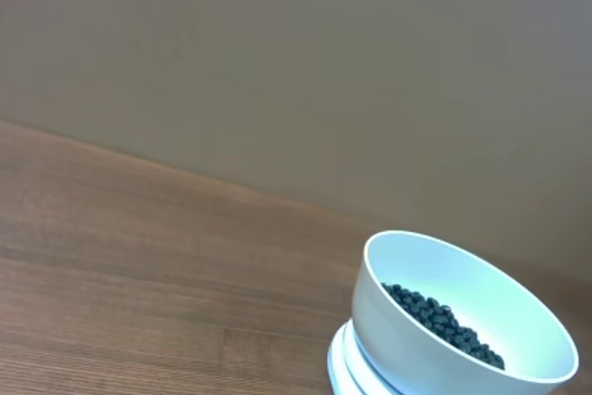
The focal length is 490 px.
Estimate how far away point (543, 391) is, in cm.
28.9
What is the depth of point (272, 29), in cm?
53.0
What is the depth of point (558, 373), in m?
0.328
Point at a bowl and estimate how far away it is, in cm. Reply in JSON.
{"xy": [473, 392], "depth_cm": 28.6}
